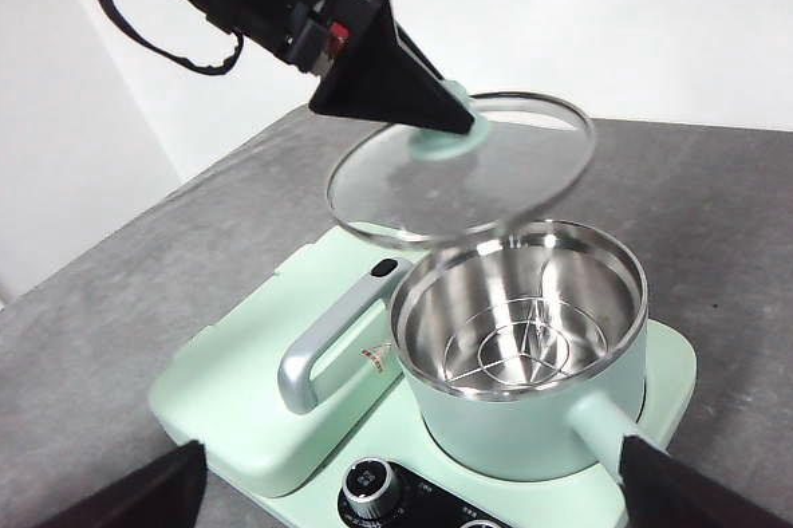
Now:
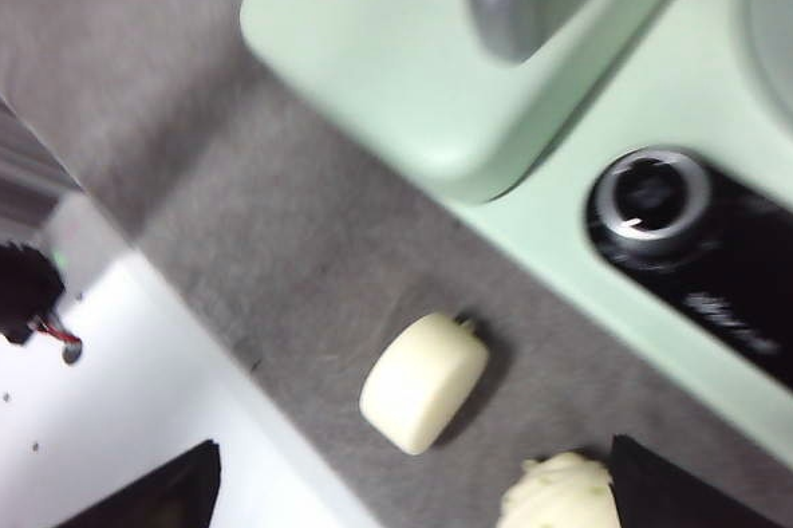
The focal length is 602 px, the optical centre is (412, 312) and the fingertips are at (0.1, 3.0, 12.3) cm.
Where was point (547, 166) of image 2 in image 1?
[320, 474]
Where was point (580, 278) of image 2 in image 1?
out of view
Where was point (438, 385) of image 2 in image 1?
out of view
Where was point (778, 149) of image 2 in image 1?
[434, 457]
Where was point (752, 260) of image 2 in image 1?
[420, 517]
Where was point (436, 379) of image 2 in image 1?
out of view
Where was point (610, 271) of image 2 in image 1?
out of view
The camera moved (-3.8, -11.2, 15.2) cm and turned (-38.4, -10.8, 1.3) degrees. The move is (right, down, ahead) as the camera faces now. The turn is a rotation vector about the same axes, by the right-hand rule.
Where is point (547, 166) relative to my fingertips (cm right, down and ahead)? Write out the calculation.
Same point in image 1: (320, 474)
Lens distortion: small
Corrected for the turn = (320, 474) rotated by (38.4, 10.8, -1.3) degrees = (436, 52)
Parallax in y = 52 − 166 = -114 px
Pixels from centre = 52 − 312 = -260 px
Depth = (focal length × move down − pixels from centre × move ahead) / parallax = (602 × (-11.2) − (-260) × 15.2) / (-114) = (-6742.4 − (-3952)) / (-114) = -2790.4 / (-114) = 24.5 cm
Right of the camera = (x − centre x) × depth / focal length = (547 − 412) × 24.5 / 602 = 5.5 cm
Down from the camera = (y − centre y) × depth / focal length = (166 − 312) × 24.5 / 602 = -5.9 cm
From the fingertips = (right, down, depth) − fingertips = (5.5, -5.9, 24.5) − (0.1, 3.0, 12.3) = (5.4, -8.9, 12.2) cm
Would closing now pinch that exact spot? no
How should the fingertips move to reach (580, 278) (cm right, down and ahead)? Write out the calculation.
Same point in image 1: out of view, so can't triangulate
Depth ≈ 22.9 cm
Right of the camera = (x − centre x) × depth / focal length = (580 − 412) × 22.9 / 602 = 6.4 cm
Down from the camera = (y − centre y) × depth / focal length = (278 − 312) × 22.9 / 602 = -1.3 cm
From the fingertips = (right, down, depth) − fingertips = (6.4, -1.3, 22.9) − (0.1, 3.0, 12.3) = (6.3, -4.3, 10.6) cm
Would closing now pinch that exact spot? no
